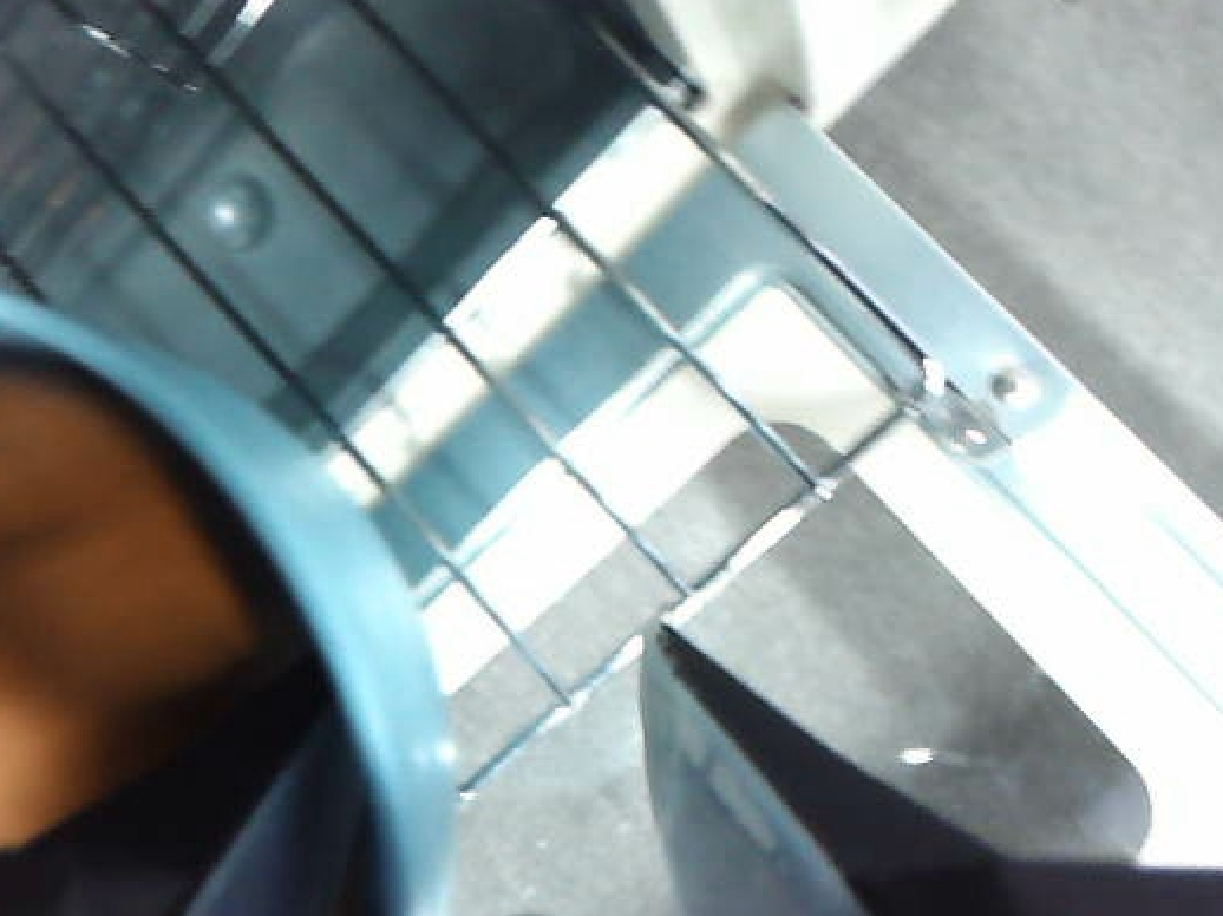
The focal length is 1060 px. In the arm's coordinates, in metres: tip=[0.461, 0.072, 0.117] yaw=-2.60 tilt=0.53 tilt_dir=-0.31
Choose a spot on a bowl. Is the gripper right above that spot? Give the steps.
Bowl: pixel (345, 591)
Where the gripper would land: (515, 648)
Gap right in the picture ≈ -0.004 m
Gap up in the picture ≈ 0.011 m
Picture right, in the arm's axes = (cos(yaw), sin(yaw)) = (cos(-2.60), sin(-2.60)) = (-0.857, -0.516)
Picture up, in the arm's axes = (-sin(yaw), cos(yaw)) = (0.516, -0.857)
Move = gap right * picture right + gap up * picture up = -0.004 * (-0.857, -0.516) + 0.011 * (0.516, -0.857) = (0.009, -0.007) m
Goal = tip + move = (0.461, 0.072) + (0.009, -0.007) = (0.470, 0.065) m
Length of the move = sqrt(0.009^2 + (-0.007)^2) = 0.011 m
Lined up (within 0.02 m)? 0.011 < 0.02, so yes
